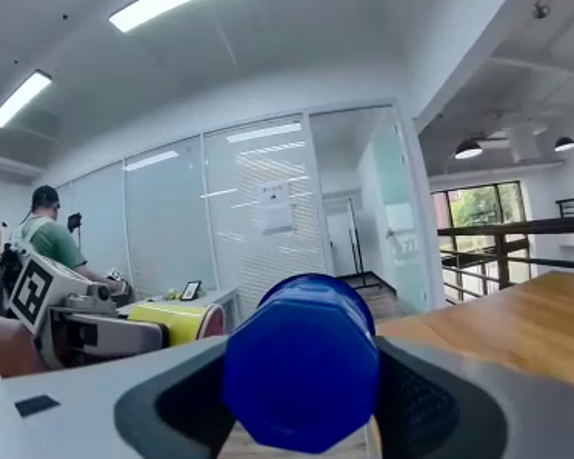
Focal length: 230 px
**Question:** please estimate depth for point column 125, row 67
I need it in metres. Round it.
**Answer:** approximately 2.36 metres

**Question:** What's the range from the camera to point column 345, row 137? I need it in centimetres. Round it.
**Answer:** approximately 279 centimetres

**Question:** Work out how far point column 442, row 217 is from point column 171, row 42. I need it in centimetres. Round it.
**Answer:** approximately 693 centimetres

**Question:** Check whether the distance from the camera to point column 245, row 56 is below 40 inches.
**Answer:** no

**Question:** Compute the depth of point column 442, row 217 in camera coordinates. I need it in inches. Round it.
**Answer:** approximately 222 inches

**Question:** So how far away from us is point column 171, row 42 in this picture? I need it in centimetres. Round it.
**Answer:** approximately 219 centimetres

